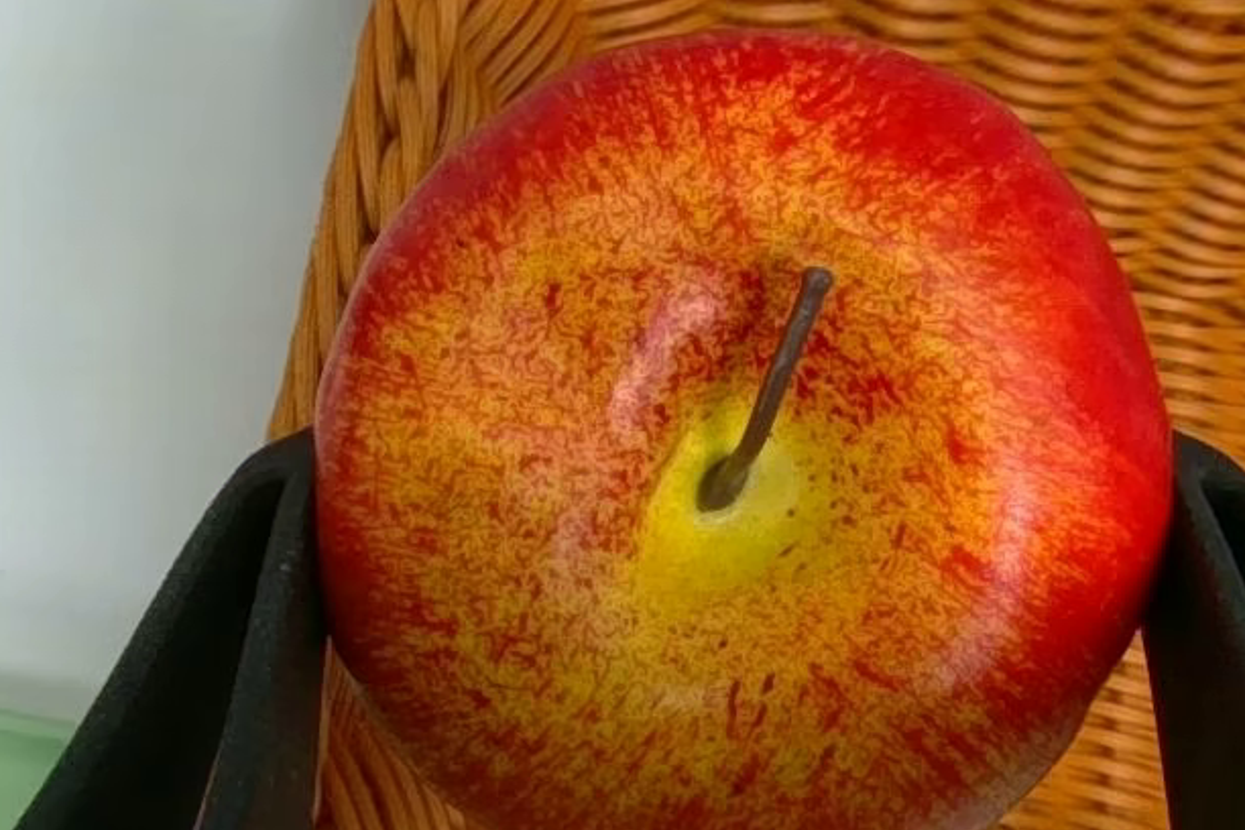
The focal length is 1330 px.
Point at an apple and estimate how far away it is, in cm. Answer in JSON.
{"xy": [735, 666], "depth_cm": 9.8}
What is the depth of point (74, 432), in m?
0.267
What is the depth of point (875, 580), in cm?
9.7
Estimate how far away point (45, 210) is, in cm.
27.3
